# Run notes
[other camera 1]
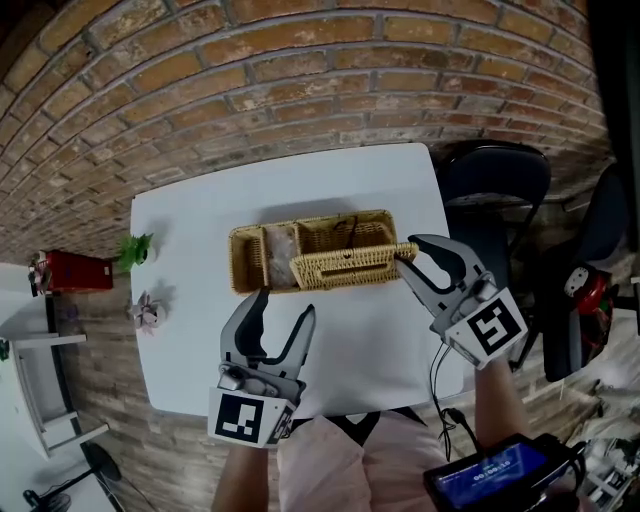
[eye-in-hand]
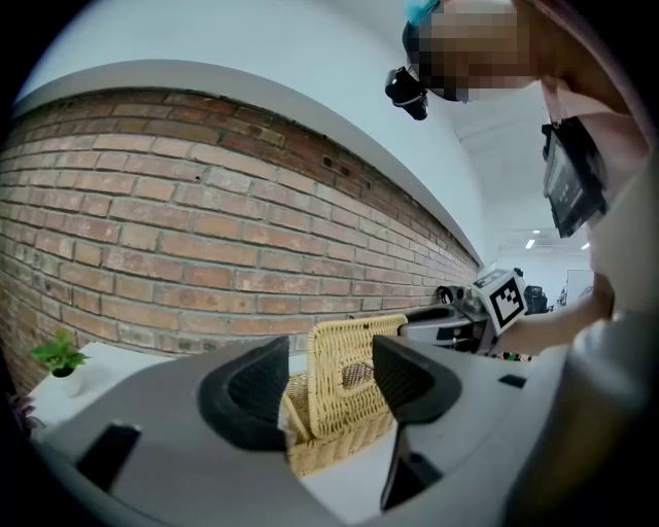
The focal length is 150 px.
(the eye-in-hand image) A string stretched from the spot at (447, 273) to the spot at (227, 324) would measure 1414 mm.
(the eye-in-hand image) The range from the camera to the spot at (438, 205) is 678 mm.
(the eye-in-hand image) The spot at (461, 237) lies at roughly 1028 mm from the camera.
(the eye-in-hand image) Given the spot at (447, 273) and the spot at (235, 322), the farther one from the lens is the spot at (447, 273).
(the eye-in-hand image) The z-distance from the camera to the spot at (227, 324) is 320 mm.
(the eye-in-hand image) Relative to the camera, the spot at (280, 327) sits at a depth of 393 mm.
